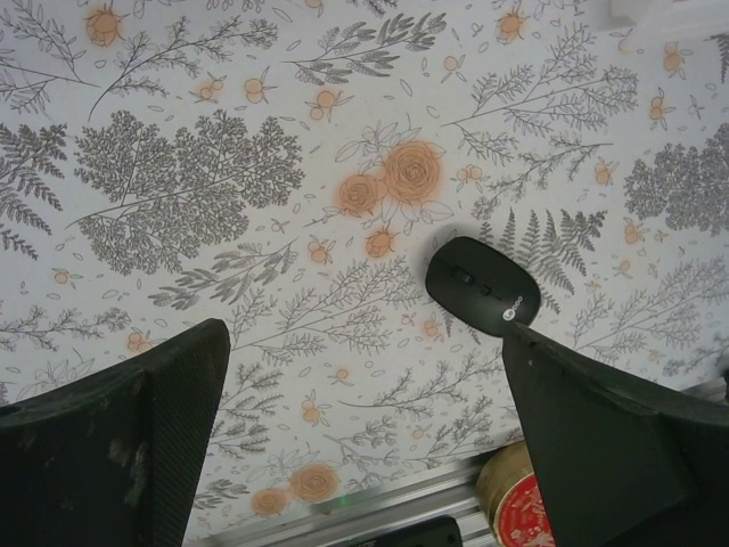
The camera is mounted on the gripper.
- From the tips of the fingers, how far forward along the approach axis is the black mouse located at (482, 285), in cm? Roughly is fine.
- 12 cm
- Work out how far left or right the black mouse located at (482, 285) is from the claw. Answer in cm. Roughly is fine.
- right: 9 cm
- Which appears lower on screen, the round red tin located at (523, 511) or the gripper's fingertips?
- the round red tin located at (523, 511)
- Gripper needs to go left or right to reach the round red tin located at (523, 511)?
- right
